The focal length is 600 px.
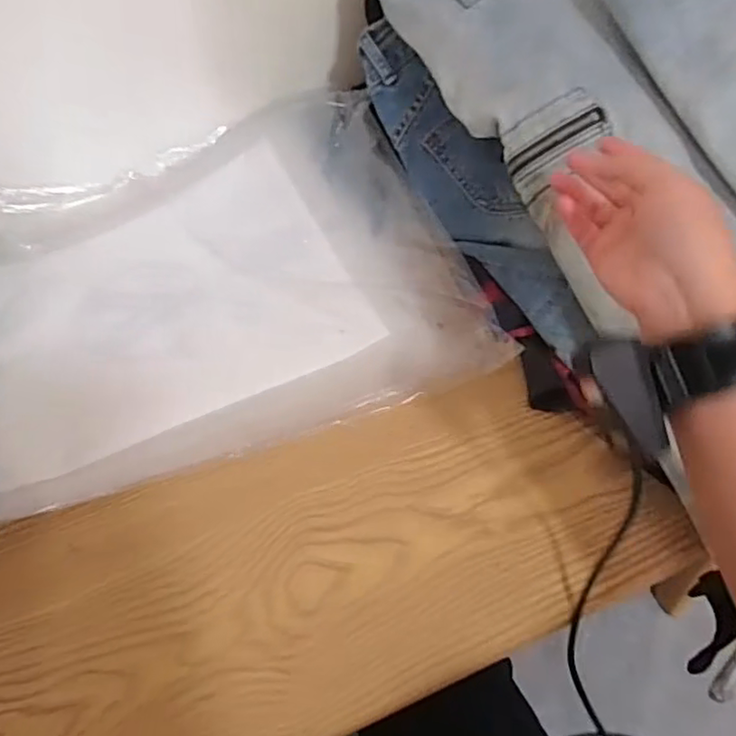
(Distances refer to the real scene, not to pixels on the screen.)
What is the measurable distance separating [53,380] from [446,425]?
0.374 m

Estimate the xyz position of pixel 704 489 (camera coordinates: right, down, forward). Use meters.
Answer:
(0.183, 0.067, 0.333)

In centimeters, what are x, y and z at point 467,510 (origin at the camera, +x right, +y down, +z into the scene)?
(7.9, 11.4, 47.6)

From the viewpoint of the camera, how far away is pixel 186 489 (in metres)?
0.495

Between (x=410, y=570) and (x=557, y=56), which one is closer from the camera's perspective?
(x=410, y=570)

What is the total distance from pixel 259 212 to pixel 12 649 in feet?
1.531

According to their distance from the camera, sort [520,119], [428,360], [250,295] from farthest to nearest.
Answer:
[250,295] → [428,360] → [520,119]

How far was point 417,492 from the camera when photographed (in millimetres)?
486

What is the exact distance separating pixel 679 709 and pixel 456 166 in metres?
0.947

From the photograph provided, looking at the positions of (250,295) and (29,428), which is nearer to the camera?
(29,428)

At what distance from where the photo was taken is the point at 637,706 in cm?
102.9

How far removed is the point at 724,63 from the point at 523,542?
0.398 meters

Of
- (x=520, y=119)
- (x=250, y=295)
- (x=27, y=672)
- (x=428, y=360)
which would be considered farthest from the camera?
(x=250, y=295)

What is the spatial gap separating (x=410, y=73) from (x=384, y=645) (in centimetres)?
52.5

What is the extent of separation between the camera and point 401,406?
531 millimetres

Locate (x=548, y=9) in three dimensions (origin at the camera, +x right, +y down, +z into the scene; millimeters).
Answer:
(151, -301, 521)

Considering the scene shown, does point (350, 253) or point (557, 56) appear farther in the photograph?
point (350, 253)

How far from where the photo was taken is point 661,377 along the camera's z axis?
0.327m

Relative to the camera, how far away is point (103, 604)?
1.451ft

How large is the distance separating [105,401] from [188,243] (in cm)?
19.9

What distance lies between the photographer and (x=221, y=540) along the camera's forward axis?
0.470m

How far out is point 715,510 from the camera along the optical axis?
329mm

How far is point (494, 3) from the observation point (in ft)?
1.736
